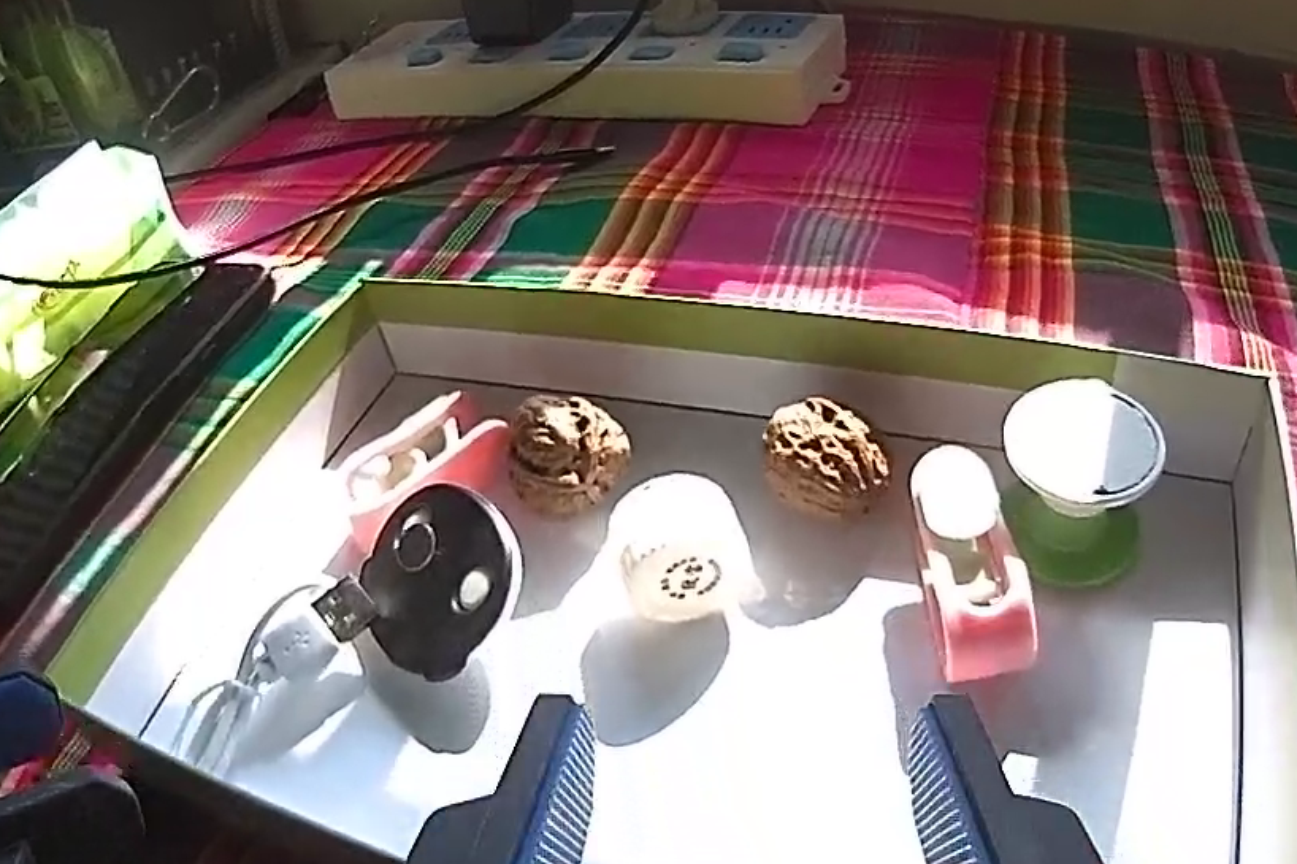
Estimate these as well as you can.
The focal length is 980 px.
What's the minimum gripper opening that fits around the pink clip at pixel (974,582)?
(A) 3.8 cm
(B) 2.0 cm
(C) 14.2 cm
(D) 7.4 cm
B

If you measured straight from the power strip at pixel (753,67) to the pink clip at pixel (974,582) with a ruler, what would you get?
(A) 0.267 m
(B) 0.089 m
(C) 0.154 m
A

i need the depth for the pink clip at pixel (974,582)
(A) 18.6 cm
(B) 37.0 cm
A

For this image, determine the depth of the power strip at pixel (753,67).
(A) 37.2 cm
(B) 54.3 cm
A

